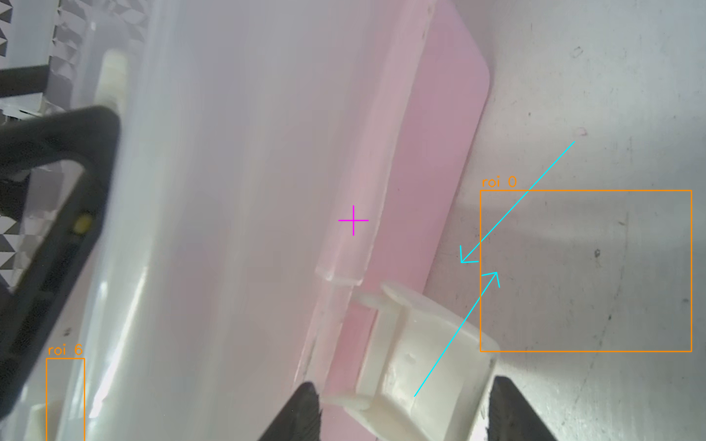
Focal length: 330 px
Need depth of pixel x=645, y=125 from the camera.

0.116 m

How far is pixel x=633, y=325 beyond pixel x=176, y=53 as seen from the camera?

0.051 m

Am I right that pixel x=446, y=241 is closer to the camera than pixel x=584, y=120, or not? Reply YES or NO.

NO

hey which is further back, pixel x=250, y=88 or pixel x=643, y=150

Pixel x=643, y=150

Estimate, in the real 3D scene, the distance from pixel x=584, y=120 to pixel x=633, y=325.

0.074 m

